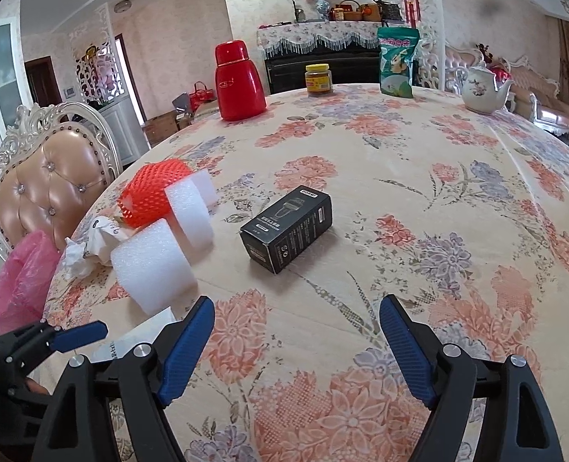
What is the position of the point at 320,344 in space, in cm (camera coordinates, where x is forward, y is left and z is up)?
(16.7, -2.5, -8.2)

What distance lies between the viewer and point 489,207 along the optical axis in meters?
0.237

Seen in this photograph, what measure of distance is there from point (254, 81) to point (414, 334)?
70.4cm

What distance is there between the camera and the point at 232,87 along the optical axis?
59.1 cm

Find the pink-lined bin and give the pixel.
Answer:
(19,276)

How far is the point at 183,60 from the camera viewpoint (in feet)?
9.939

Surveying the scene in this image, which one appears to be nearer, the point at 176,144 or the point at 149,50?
the point at 176,144

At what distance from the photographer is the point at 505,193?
0.815 ft

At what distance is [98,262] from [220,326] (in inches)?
8.04

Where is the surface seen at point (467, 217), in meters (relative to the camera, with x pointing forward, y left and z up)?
(0.232, -0.207, 0.016)

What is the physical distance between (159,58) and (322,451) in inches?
176.21

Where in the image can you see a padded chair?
(50, 181)

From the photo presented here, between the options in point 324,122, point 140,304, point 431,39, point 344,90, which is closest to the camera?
point 140,304

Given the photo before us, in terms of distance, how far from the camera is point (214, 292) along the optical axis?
0.220m

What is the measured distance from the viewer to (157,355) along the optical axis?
71 mm

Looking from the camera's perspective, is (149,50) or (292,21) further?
(149,50)

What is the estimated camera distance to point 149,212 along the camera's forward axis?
0.303 metres

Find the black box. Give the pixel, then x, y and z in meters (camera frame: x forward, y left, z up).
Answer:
[289, 233], at (0.212, -0.004, -0.002)

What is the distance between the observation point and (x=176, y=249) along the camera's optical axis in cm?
20.3

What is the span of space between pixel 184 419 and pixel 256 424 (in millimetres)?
55
